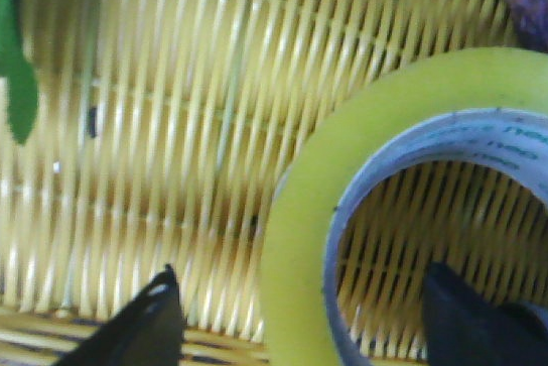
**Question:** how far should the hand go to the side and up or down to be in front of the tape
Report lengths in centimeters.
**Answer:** Right 5.7 cm, up 4.0 cm.

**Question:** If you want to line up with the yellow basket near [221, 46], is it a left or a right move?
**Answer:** Left.

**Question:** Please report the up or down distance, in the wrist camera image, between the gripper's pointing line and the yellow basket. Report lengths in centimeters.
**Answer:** Up 5.2 cm.

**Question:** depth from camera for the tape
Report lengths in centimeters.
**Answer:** 12.7 cm.

